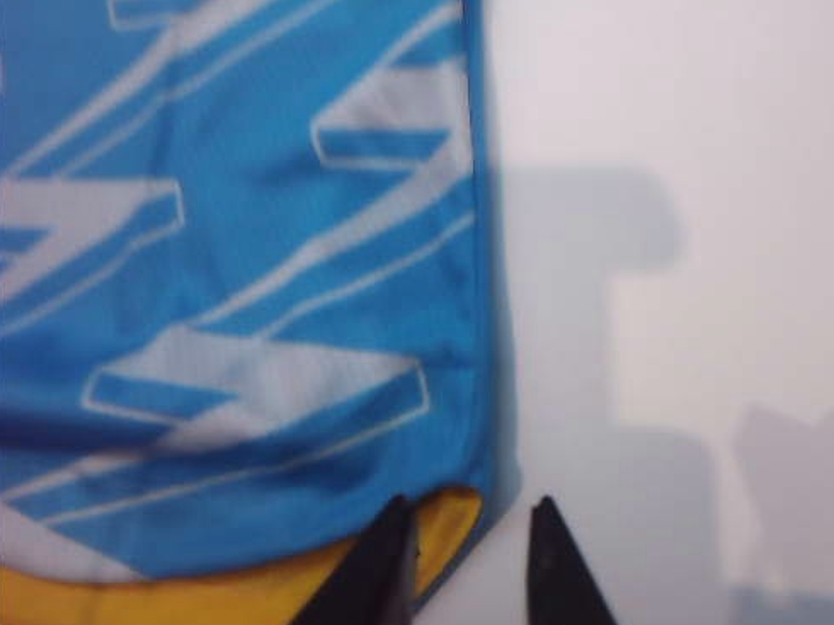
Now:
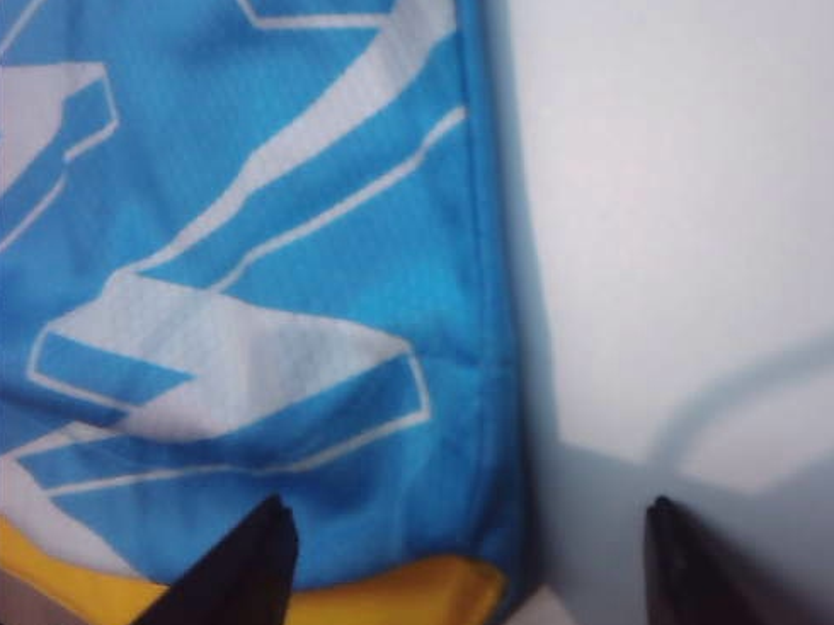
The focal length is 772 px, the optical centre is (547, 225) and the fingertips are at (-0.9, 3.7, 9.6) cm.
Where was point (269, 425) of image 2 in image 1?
[303, 425]
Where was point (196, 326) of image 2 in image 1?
[243, 360]
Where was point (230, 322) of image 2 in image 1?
[275, 355]
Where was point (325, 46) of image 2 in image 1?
[373, 179]
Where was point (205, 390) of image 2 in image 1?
[247, 406]
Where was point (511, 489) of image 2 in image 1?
[488, 444]
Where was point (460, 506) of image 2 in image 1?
[457, 457]
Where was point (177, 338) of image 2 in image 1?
[226, 369]
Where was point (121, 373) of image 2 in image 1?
[174, 397]
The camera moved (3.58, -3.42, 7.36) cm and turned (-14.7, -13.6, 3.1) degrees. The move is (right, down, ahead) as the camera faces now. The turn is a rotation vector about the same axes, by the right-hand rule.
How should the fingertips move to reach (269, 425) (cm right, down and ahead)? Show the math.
Same point in image 1: (303, 425)
Lens distortion: small
With the camera's turn undone = (303, 425) rotated by (14.7, 13.6, -3.1) degrees = (504, 225)
Parallax in x = 504 − 269 = 235 px
Pixels from centre = 504 − 547 = -43 px
Depth = (focal length × move right − pixels from centre × move ahead) / parallax = (772 × 3.58 − (-43) × 7.36) / 235 = (2763.76 − (-316.48)) / 235 = 3080.24 / 235 = 13.1 cm
Right of the camera = (x − centre x) × depth / focal length = (269 − 547) × 13.1 / 772 = -4.7 cm
Down from the camera = (y − centre y) × depth / focal length = (425 − 225) × 13.1 / 772 = 3.4 cm
Offset = (right, down, depth) − fingertips = (-4.7, 3.4, 13.1) − (-0.9, 3.7, 9.6) = (-3.8, -0.3, 3.5) cm
Between the fingers? no
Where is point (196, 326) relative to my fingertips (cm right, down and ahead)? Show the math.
Same point in image 1: (243, 360)
Lens distortion: small
With the camera's turn undone = (243, 360) rotated by (14.7, 13.6, -3.1) degrees = (445, 168)
Parallax in x = 445 − 196 = 249 px
Pixels from centre = 445 − 547 = -102 px
Depth = (focal length × move right − pixels from centre × move ahead) / parallax = (772 × 3.58 − (-102) × 7.36) / 249 = (2763.76 − (-750.72)) / 249 = 3514.48 / 249 = 14.1 cm
Right of the camera = (x − centre x) × depth / focal length = (196 − 547) × 14.1 / 772 = -6.4 cm
Down from the camera = (y − centre y) × depth / focal length = (326 − 225) × 14.1 / 772 = 1.8 cm
Offset = (right, down, depth) − fingertips = (-6.4, 1.8, 14.1) − (-0.9, 3.7, 9.6) = (-5.5, -1.9, 4.5) cm
Between the fingers? no
